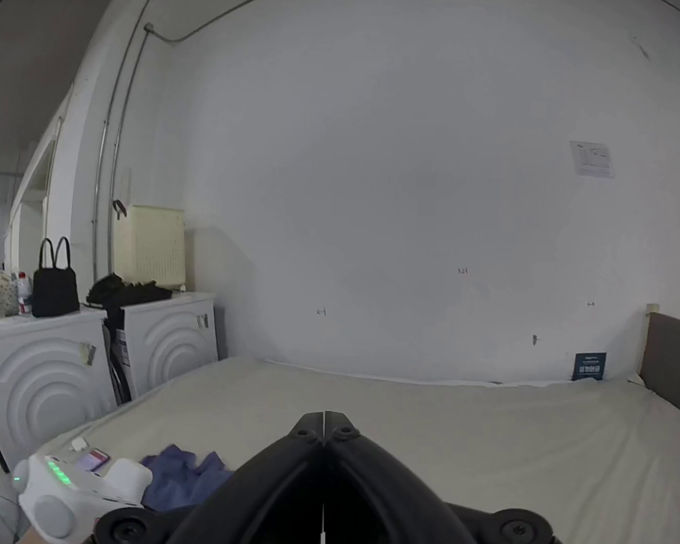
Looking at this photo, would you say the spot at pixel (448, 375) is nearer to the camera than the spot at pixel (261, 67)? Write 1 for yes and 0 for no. 1
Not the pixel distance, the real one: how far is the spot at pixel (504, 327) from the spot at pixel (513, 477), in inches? roughly 28.2 inches
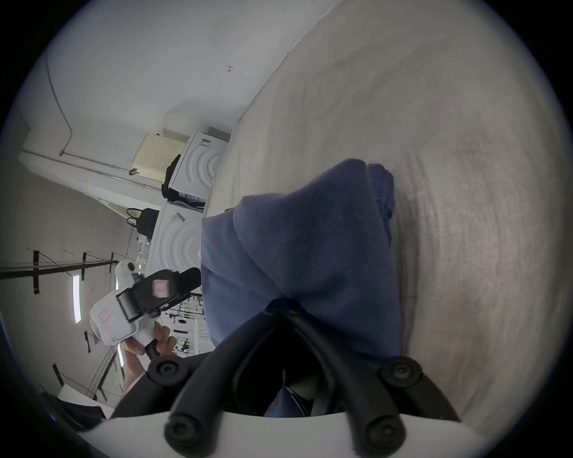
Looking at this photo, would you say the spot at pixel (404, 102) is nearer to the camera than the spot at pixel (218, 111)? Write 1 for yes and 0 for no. 1
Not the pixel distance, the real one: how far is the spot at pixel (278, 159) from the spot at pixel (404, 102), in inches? roughly 6.0 inches
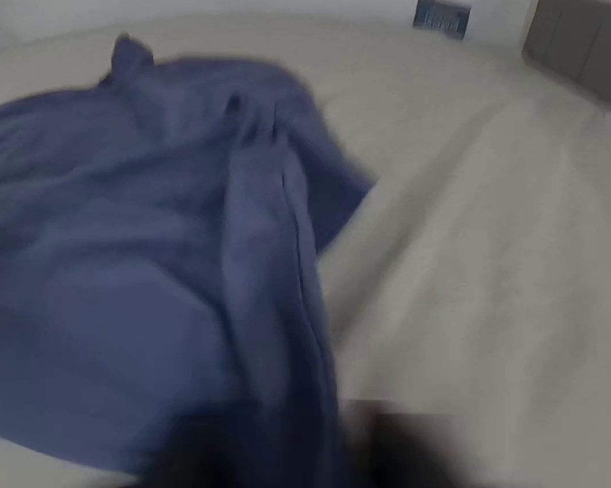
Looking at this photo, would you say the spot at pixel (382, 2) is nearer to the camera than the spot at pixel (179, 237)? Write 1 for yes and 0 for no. 0
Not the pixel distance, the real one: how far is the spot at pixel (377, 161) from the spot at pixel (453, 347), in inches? roughly 5.5 inches
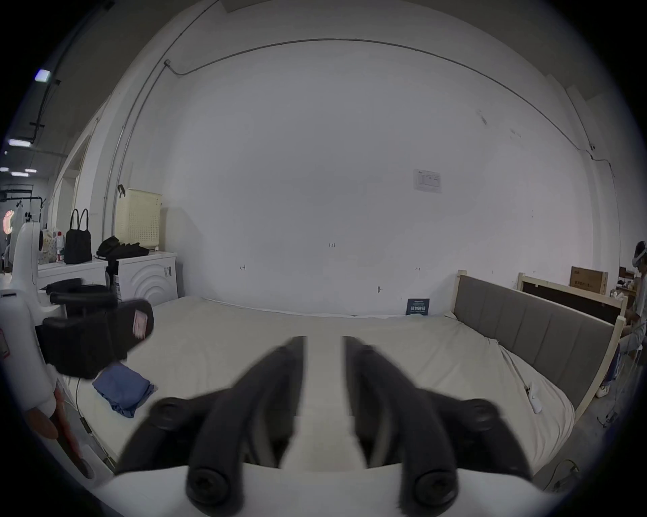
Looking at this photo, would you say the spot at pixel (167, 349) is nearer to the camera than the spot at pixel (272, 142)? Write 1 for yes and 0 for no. 1
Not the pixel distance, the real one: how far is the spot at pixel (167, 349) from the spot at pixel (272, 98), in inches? roughly 74.2 inches
